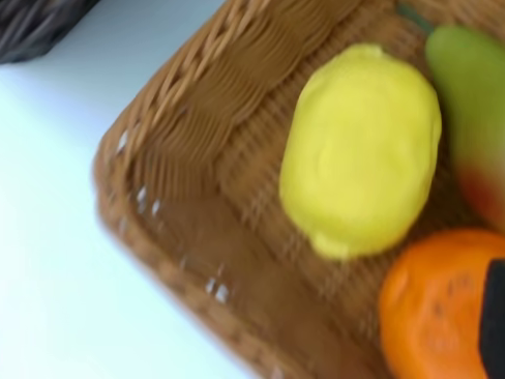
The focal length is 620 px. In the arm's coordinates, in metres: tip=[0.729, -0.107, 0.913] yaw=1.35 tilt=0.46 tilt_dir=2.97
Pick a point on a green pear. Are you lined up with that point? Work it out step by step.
Green pear: at (493, 88)
Going straight down, the gripper lands at: (238, 226)
Offset right in the picture ≈ 0.093 m
Offset up in the picture ≈ 0.054 m
Picture right, in the arm's axes = (cos(yaw), sin(yaw)) = (cos(1.35), sin(1.35)) = (0.219, 0.976)
Picture up, in the arm's axes = (-sin(yaw), cos(yaw)) = (-0.976, 0.219)
Move = offset right × picture right + offset up × picture up = 0.093 × (0.219, 0.976) + 0.054 × (-0.976, 0.219) = (-0.032, 0.103) m
Target = tip + move = (0.729, -0.107) + (-0.032, 0.103) = (0.697, -0.004) m
Distance to move = √((-0.032)² + 0.103²) = 0.108 m
Lined up (within 0.02 m)? 0.108 ≥ 0.02, so no
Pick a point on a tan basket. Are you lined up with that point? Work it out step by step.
Tan basket: at (189, 158)
Going straight down, the gripper lands at: (238, 226)
Offset right in the picture ≈ -0.021 m
Offset up in the picture ≈ 0.030 m
Picture right, in the arm's axes = (cos(yaw), sin(yaw)) = (cos(1.35), sin(1.35)) = (0.219, 0.976)
Picture up, in the arm's axes = (-sin(yaw), cos(yaw)) = (-0.976, 0.219)
Move = offset right × picture right + offset up × picture up = -0.021 × (0.219, 0.976) + 0.030 × (-0.976, 0.219) = (-0.034, -0.014) m
Target = tip + move = (0.729, -0.107) + (-0.034, -0.014) = (0.695, -0.121) m
Distance to move = √((-0.034)² + (-0.014)²) = 0.037 m
Lined up (within 0.02 m)? 0.037 ≥ 0.02, so no
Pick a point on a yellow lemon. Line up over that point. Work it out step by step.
Yellow lemon: at (359, 161)
Going straight down, the gripper lands at: (238, 226)
Offset right in the picture ≈ 0.044 m
Offset up in the picture ≈ 0.028 m
Picture right, in the arm's axes = (cos(yaw), sin(yaw)) = (cos(1.35), sin(1.35)) = (0.219, 0.976)
Picture up, in the arm's axes = (-sin(yaw), cos(yaw)) = (-0.976, 0.219)
Move = offset right × picture right + offset up × picture up = 0.044 × (0.219, 0.976) + 0.028 × (-0.976, 0.219) = (-0.018, 0.049) m
Target = tip + move = (0.729, -0.107) + (-0.018, 0.049) = (0.711, -0.058) m
Distance to move = √((-0.018)² + 0.049²) = 0.052 m
Lined up before the move (within 0.02 m)? 0.052 ≥ 0.02, so no
